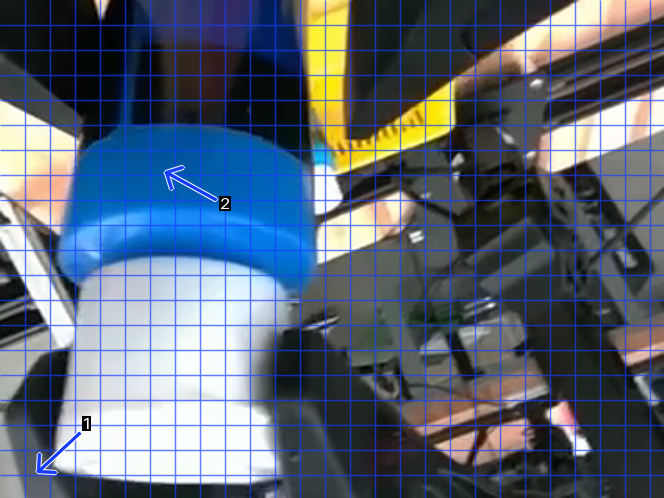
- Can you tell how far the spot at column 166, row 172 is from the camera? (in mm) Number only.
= 72
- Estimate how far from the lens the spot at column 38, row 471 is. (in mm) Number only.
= 76
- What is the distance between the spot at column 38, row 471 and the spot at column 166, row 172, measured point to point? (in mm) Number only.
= 40
